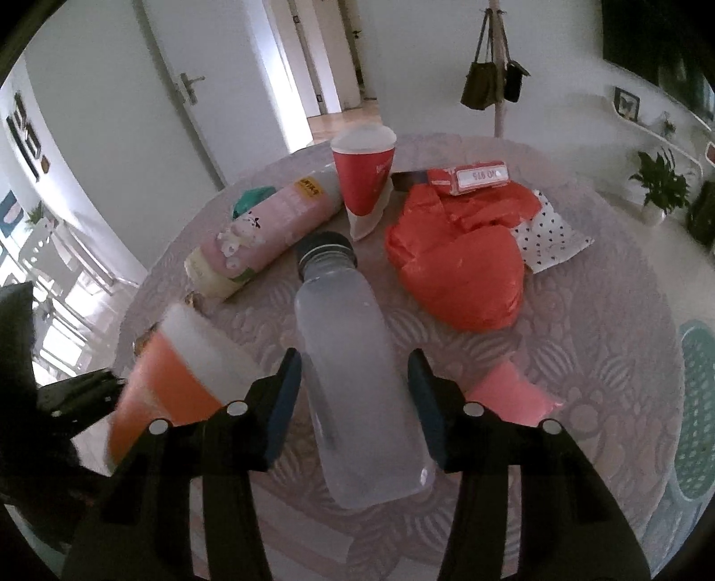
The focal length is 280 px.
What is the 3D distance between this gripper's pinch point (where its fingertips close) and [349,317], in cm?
2.4

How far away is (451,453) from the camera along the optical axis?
0.215ft

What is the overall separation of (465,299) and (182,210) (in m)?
1.562

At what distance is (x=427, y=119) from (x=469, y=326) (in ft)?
5.490

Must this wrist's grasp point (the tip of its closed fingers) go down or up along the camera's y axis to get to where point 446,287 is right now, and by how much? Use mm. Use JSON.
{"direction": "up", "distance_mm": 38}

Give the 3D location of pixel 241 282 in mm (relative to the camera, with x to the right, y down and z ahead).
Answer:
(-94, -7, 209)

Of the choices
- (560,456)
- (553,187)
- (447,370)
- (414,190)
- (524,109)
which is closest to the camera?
(560,456)

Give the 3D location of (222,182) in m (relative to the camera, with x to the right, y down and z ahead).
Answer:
(-0.799, -0.644, 1.404)

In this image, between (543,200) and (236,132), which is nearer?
(543,200)

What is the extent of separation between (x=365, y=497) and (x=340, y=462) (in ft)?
0.063

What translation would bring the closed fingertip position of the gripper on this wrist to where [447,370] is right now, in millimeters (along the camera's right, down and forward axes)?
(51, 10, 21)

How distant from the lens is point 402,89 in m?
1.286

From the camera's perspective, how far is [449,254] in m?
0.146

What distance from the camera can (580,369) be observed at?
12.5 cm

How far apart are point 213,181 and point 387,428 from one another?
1687mm

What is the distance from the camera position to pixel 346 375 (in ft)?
0.379

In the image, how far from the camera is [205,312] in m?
0.219

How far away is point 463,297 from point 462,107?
1.616m

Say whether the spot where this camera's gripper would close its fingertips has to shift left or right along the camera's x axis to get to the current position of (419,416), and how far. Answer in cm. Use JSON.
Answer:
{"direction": "right", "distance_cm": 2.3}

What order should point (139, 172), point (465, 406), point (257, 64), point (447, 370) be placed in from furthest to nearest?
point (257, 64) > point (139, 172) > point (447, 370) > point (465, 406)

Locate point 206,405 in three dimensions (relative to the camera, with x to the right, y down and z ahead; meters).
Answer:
(-0.071, 0.054, 0.108)

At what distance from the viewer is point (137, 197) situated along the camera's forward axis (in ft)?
3.129

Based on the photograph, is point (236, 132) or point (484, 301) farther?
point (236, 132)

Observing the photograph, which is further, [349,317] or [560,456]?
[349,317]

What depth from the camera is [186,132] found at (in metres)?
1.081

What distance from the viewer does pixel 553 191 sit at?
0.698 feet

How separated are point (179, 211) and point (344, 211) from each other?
1409 millimetres
